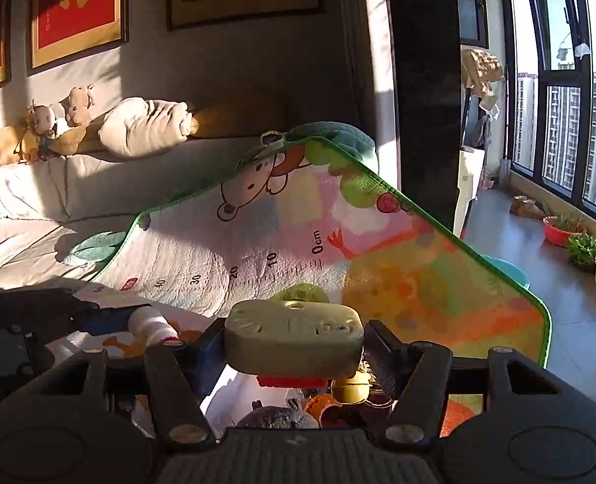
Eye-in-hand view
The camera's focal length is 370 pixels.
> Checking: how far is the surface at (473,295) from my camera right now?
0.52 metres
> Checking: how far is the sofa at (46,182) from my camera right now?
1.49 metres
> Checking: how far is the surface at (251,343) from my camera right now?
0.12 metres
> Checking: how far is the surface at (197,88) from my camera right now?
1.46 metres
